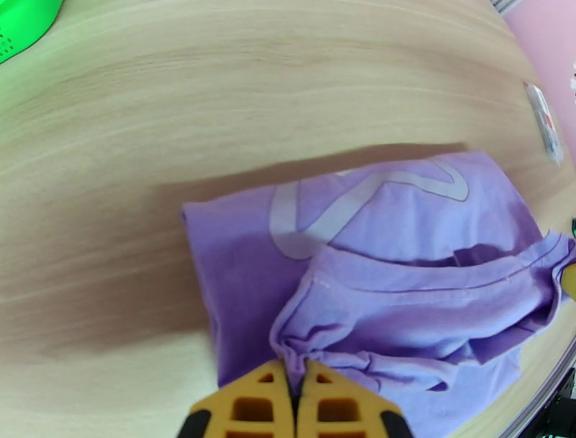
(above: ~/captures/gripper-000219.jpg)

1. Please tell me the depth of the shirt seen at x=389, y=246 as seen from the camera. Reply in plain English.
Maybe 0.147 metres.
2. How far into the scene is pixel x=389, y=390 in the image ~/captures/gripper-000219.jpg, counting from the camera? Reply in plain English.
That's 0.121 metres.
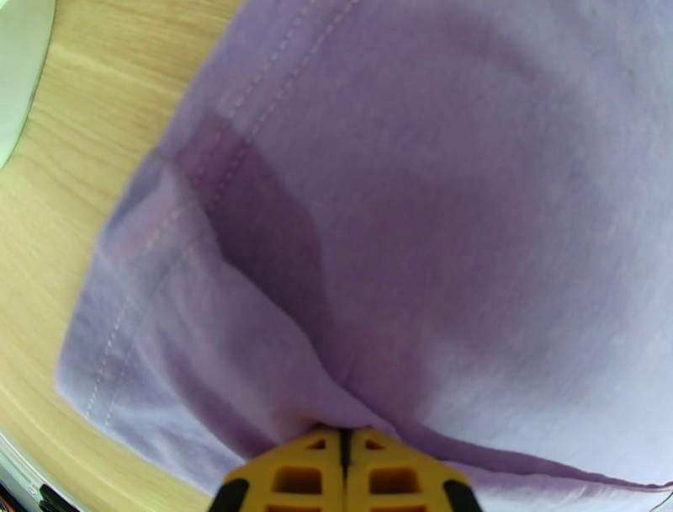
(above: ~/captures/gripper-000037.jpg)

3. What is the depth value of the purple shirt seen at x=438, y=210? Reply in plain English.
It's about 0.072 metres away.
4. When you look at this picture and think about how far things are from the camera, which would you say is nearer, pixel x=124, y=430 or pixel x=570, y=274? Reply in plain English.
It looks like pixel x=570, y=274 is nearer.
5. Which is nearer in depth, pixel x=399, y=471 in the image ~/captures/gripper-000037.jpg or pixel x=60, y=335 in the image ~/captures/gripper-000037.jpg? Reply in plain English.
Pixel x=399, y=471 in the image ~/captures/gripper-000037.jpg, it seems.
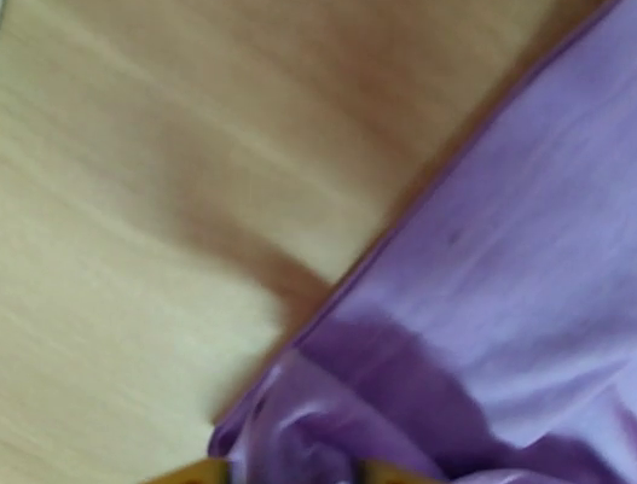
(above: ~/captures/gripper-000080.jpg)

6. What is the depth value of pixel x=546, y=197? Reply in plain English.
0.107 metres.
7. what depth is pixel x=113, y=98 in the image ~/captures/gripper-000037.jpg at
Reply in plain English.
Approximately 0.068 metres.
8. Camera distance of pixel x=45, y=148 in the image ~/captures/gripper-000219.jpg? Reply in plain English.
It's about 0.144 metres away.
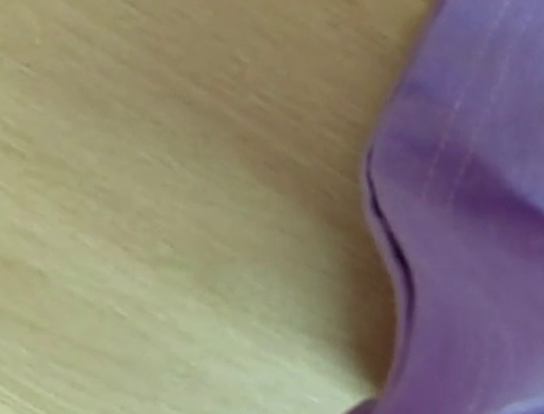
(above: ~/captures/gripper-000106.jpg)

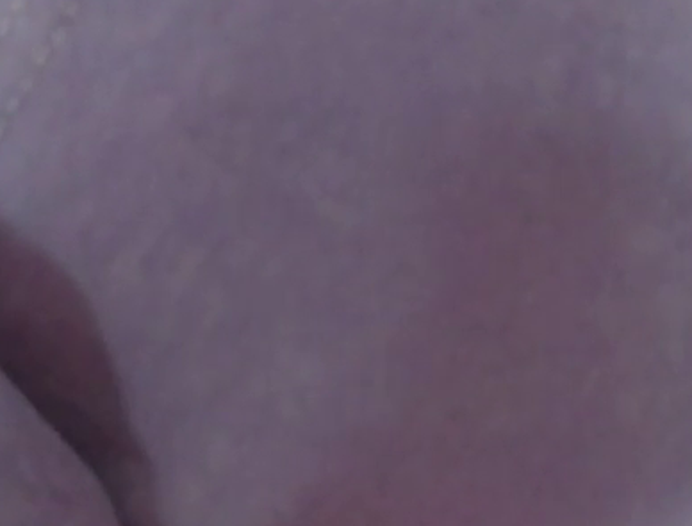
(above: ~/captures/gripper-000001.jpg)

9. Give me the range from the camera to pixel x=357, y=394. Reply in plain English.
About 0.077 metres.
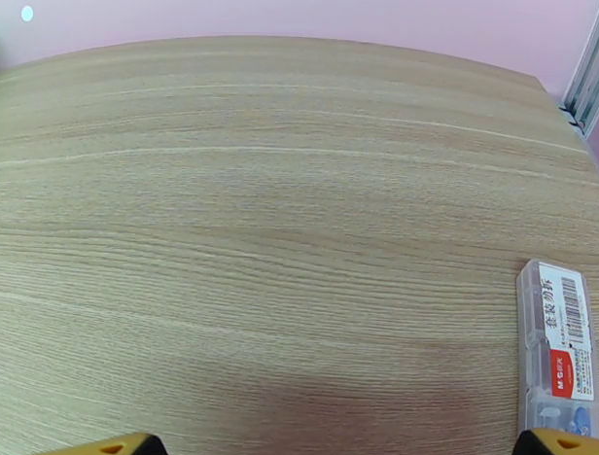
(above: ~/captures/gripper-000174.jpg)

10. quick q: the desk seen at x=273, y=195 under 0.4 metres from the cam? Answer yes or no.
Yes
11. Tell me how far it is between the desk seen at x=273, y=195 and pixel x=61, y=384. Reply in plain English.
Somewhere around 0.155 metres.
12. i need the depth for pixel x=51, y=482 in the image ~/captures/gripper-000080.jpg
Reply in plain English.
Somewhere near 0.156 metres.
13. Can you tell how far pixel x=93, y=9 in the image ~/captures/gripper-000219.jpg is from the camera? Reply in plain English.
It's about 0.166 metres away.
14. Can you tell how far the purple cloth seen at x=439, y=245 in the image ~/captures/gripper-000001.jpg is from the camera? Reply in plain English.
The purple cloth seen at x=439, y=245 in the image ~/captures/gripper-000001.jpg sits about 0.074 metres away.
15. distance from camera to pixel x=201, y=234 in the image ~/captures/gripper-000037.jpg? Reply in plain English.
Pixel x=201, y=234 in the image ~/captures/gripper-000037.jpg sits about 0.076 metres away.
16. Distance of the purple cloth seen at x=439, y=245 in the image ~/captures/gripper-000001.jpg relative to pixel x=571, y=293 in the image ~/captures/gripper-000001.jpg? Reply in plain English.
Just about 0.014 metres.
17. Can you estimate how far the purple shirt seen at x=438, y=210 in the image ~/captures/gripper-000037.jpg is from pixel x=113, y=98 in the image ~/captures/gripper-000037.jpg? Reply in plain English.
Just about 0.085 metres.
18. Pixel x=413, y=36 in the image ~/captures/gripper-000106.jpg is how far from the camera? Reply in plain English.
0.146 metres, roughly.
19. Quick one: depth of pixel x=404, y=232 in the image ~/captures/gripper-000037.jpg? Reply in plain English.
Somewhere near 0.074 metres.
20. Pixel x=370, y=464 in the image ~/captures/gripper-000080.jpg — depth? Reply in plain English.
Roughly 0.086 metres.
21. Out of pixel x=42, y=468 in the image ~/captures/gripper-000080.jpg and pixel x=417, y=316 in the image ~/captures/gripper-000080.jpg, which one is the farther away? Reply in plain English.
Pixel x=42, y=468 in the image ~/captures/gripper-000080.jpg is the farther one.
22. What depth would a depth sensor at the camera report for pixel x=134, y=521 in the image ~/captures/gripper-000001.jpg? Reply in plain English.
Roughly 0.082 metres from the viewpoint.
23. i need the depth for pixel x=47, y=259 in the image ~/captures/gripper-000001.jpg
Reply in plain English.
Around 0.077 metres.
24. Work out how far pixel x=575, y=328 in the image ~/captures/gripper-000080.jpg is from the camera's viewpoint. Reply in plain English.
I'd say 0.120 metres.
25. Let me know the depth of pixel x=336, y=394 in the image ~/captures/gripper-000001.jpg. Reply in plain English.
0.077 metres.
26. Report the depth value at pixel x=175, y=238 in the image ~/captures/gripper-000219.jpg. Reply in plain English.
The camera is 0.163 metres from pixel x=175, y=238 in the image ~/captures/gripper-000219.jpg.
